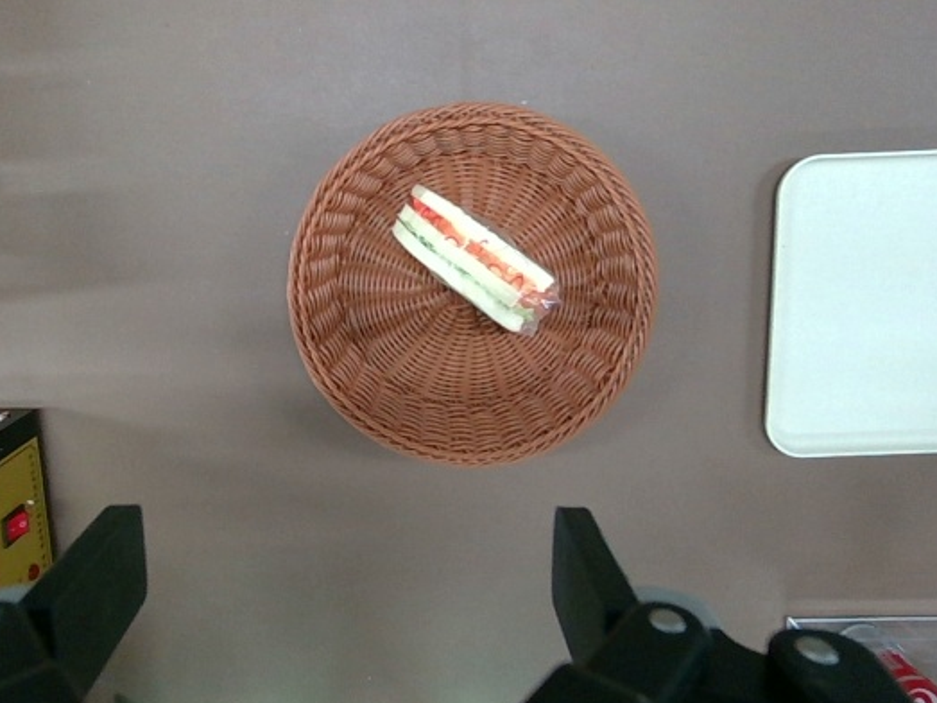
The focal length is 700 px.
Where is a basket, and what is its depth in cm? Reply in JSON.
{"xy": [411, 364], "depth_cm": 61.0}
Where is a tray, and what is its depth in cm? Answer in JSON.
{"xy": [873, 280], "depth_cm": 59.6}
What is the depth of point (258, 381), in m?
0.631
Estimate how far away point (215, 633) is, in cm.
67.9
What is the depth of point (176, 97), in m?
0.588
